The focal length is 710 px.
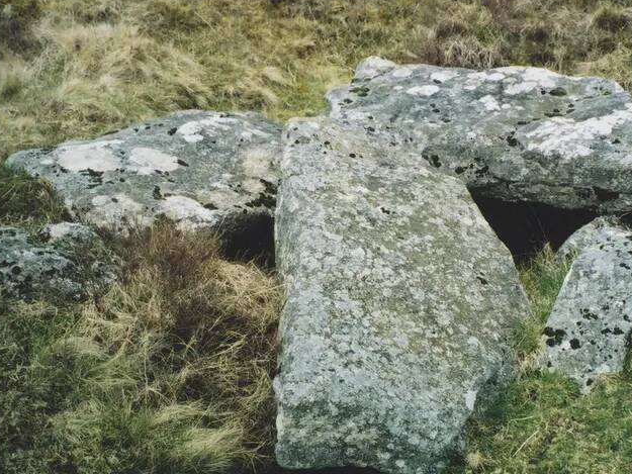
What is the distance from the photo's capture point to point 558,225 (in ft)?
18.9

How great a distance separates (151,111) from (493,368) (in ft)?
17.5

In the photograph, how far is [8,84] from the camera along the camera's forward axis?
26.6 feet

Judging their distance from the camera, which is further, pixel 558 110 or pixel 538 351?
pixel 558 110

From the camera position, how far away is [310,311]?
399cm

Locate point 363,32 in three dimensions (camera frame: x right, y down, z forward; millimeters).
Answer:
(646, -2744, 9531)

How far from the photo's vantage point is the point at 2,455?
3648 mm

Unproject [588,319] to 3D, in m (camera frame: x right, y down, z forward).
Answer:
(1.72, 0.52, 4.35)

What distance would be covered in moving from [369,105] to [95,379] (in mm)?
3717

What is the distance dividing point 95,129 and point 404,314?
15.3 feet

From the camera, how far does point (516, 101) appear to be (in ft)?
20.9

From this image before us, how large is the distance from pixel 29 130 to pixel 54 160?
4.67 ft

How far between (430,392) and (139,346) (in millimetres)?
1794

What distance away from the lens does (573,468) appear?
3.62 metres

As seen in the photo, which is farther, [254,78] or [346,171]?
[254,78]

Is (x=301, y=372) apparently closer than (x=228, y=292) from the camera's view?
Yes

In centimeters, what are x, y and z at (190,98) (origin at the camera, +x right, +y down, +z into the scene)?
(-145, -161, 838)

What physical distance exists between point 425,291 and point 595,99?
3077 mm

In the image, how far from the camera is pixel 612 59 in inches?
338

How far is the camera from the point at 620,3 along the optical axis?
30.7ft

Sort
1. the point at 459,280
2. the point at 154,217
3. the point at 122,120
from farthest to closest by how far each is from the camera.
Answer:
1. the point at 122,120
2. the point at 154,217
3. the point at 459,280

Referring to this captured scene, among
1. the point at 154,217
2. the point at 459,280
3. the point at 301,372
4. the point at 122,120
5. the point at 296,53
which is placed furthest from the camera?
the point at 296,53

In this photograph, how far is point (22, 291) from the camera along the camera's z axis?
461 cm
